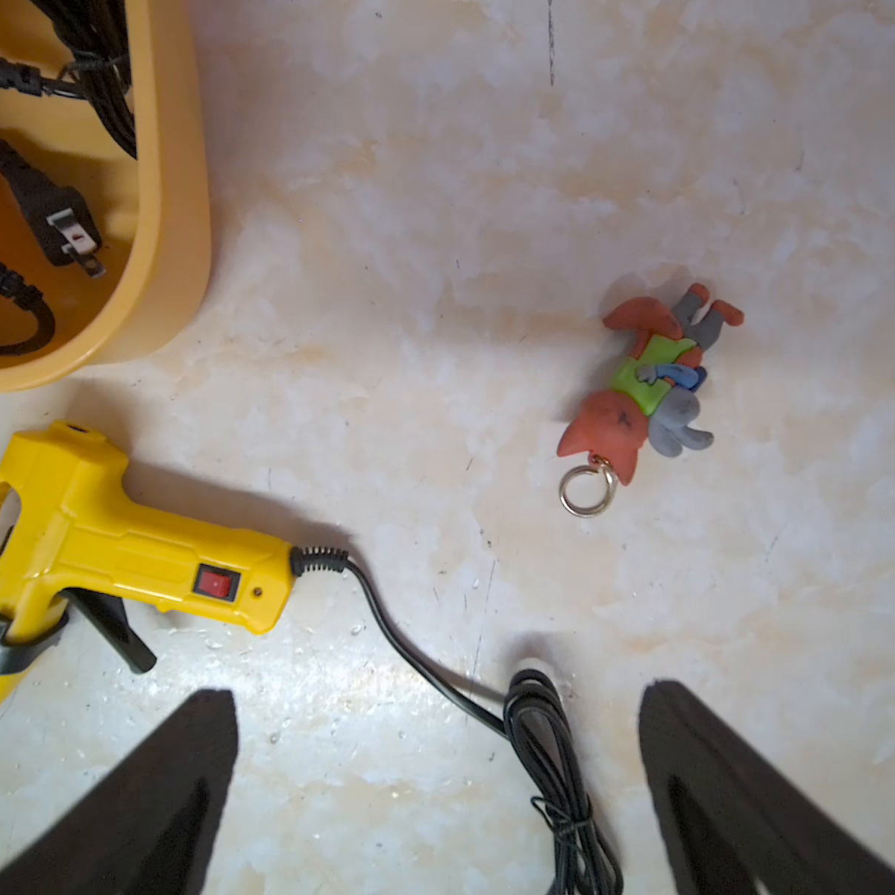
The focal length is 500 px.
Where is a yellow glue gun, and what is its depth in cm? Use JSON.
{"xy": [92, 551], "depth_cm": 18.3}
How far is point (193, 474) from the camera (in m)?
0.209
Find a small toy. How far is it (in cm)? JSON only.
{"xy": [648, 408], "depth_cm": 18.9}
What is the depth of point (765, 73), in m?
0.200
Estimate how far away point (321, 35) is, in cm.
19.4
